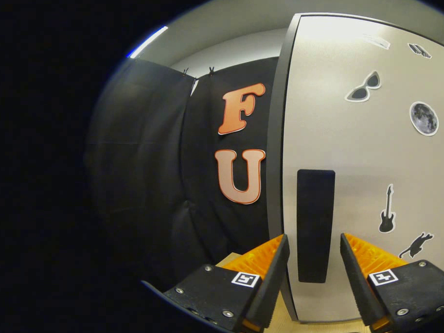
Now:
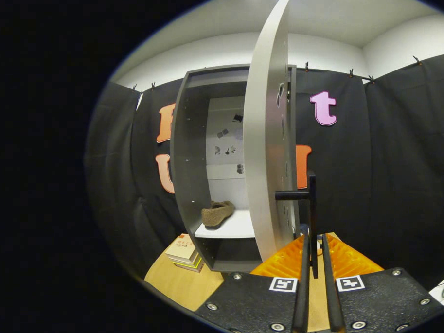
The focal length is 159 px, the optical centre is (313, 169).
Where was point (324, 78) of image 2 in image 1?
hidden
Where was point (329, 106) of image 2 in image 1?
out of view
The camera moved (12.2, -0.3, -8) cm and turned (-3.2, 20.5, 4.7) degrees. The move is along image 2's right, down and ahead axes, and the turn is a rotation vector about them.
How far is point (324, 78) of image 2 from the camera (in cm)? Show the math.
Match in image 1: hidden, so can't triangulate
Estimated depth ≈ 37.5 cm
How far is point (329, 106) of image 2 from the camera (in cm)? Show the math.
Match in image 1: out of view, so can't triangulate
Estimated depth ≈ 38.5 cm
